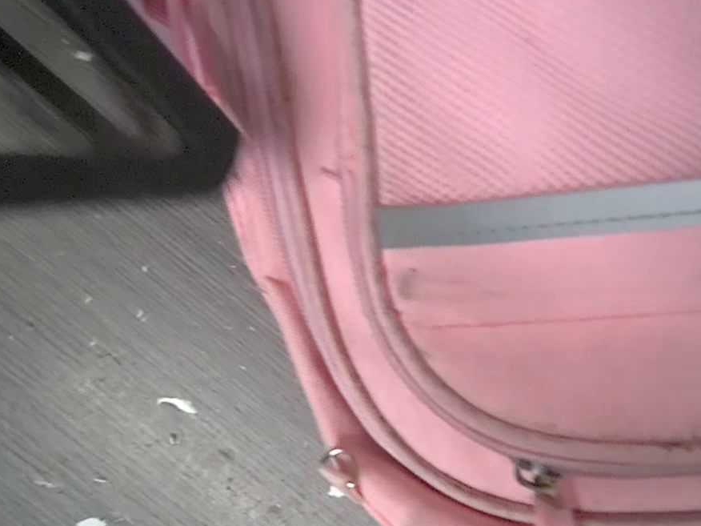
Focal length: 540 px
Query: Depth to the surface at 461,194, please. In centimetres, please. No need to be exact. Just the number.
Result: 13
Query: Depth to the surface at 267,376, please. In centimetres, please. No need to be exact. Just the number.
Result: 22
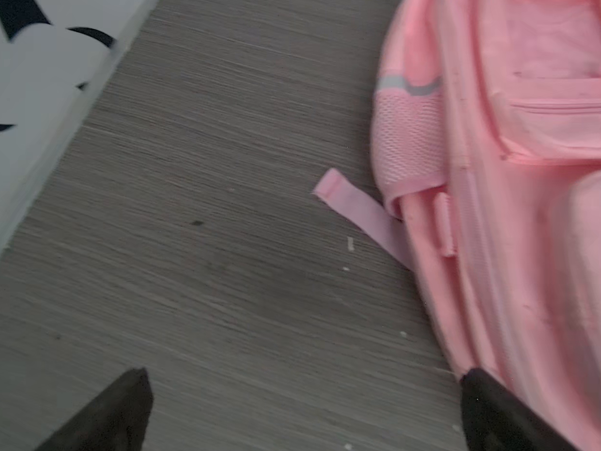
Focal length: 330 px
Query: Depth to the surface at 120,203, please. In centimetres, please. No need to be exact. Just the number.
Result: 26
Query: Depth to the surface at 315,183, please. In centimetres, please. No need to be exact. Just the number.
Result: 26
